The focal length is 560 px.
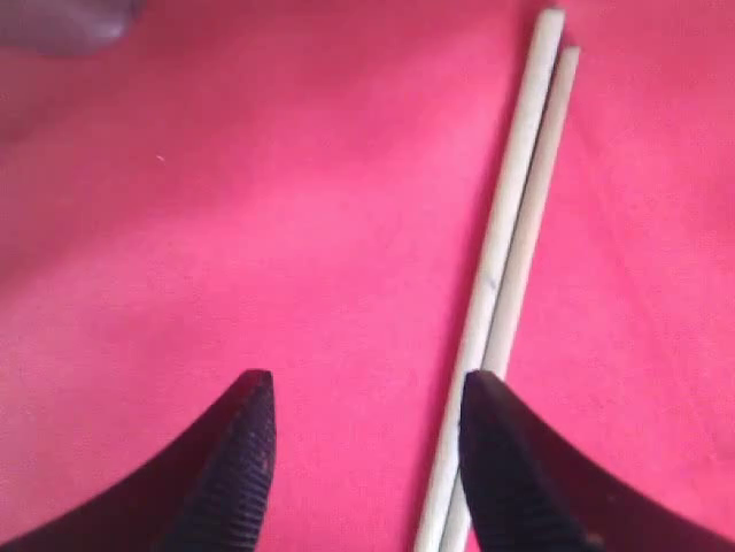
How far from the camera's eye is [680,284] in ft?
0.502

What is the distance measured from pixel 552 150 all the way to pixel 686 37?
0.044 meters

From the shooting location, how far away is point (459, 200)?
0.160m

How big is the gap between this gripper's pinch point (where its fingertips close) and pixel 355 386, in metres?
0.047

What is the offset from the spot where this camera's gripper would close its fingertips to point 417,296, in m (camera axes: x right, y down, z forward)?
(0.014, -0.022, 0.043)

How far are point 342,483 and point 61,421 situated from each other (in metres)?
0.091

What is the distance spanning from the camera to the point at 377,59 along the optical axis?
0.161 metres

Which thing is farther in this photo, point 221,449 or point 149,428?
point 149,428

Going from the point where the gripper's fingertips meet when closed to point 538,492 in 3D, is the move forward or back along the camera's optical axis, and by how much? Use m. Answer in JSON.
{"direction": "back", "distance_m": 0.046}

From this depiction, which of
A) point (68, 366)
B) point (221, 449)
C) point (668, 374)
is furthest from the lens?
point (68, 366)

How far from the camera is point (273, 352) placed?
16.9cm

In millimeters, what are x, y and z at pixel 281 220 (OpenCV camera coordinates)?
(-24, -10, 166)

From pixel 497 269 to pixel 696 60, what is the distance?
0.075m

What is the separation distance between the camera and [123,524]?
0.213 ft

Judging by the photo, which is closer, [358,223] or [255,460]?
[255,460]

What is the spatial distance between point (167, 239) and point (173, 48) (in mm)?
57

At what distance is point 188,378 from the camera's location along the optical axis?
17.3cm

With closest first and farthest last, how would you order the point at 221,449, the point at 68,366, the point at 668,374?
1. the point at 221,449
2. the point at 668,374
3. the point at 68,366

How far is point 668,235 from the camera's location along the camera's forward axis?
15.3 centimetres

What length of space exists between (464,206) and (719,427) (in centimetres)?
9.1

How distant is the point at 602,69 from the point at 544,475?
117 millimetres

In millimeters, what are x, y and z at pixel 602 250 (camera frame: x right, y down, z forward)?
(65, -1, 155)

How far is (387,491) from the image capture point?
167 mm

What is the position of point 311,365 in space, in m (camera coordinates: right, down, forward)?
(-0.016, 0.033, 0.168)

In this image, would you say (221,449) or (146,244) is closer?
(221,449)

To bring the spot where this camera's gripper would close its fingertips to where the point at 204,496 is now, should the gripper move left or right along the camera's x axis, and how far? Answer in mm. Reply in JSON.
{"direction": "left", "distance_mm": 22}

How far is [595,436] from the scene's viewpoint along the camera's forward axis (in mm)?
158
